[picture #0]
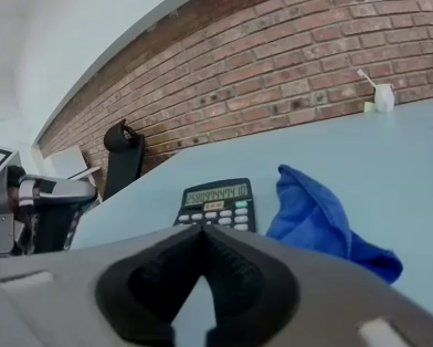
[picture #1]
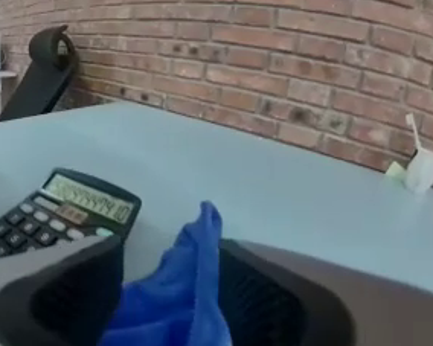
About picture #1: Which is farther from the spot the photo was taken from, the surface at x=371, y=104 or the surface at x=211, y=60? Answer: Probably the surface at x=211, y=60.
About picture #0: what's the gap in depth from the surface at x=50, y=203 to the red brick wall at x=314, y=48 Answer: Something like 33.4cm.
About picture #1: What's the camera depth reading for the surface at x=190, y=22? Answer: 60.4cm from the camera.
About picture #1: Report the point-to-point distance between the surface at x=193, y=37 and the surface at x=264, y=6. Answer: Just about 22.9cm.
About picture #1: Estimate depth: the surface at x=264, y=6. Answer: It's about 52.6cm away.
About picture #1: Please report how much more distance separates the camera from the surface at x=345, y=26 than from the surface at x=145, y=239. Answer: Estimated 23.3cm.
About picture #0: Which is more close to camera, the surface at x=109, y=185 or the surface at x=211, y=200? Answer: Closer: the surface at x=211, y=200
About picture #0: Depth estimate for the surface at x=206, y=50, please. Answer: 62.1cm or so.
